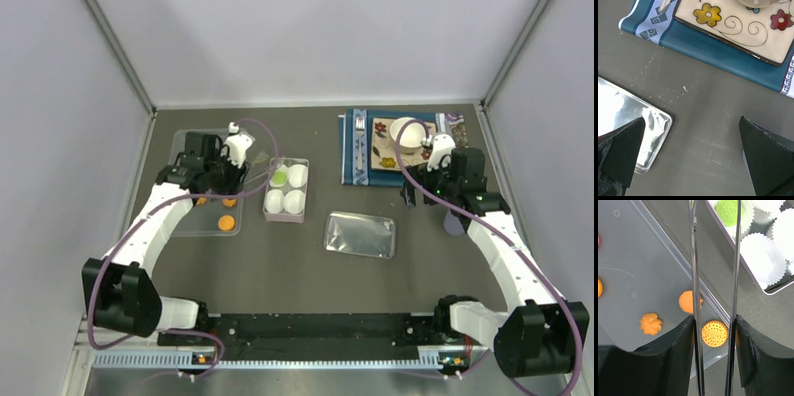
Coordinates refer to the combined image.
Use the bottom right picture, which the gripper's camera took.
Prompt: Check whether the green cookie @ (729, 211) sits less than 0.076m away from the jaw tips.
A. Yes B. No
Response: B.

